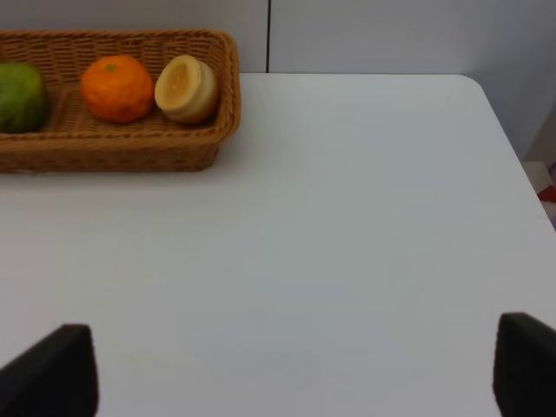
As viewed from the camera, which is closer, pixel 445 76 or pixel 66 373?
pixel 66 373

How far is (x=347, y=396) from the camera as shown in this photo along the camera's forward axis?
0.387 meters

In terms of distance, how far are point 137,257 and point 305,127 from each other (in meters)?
0.255

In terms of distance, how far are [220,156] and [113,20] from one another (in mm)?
217

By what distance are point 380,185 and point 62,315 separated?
0.325 meters

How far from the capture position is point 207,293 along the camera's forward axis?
17.65 inches

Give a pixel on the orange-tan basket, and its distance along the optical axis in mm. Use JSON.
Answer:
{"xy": [130, 152], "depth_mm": 511}

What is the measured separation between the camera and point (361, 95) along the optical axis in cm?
66.3

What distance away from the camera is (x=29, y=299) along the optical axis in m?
0.441

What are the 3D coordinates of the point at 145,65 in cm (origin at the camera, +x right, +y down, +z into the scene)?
(-15.5, -17.4, 62.5)

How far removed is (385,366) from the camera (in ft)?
1.327

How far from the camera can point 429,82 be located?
2.245 feet

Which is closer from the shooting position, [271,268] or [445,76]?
[271,268]

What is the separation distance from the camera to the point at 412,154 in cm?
58.3

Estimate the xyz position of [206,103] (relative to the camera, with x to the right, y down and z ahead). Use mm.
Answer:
(-74, -114, 553)

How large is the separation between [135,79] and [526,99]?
1.719 ft

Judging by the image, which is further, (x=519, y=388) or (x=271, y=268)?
(x=271, y=268)

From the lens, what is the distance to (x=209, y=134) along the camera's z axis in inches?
19.39
